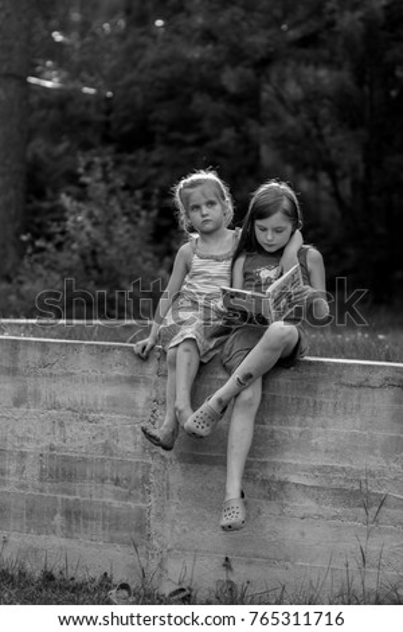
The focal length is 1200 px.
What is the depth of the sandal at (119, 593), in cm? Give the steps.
Edge pixels: (107, 594), (132, 594)
Actual span ~ 10.7 cm
Span in pixels = 132 - 107 = 25 px
Distance = focal length * actual span / span in pixels = 1200 * 10.7 / 25 = 513.6 cm
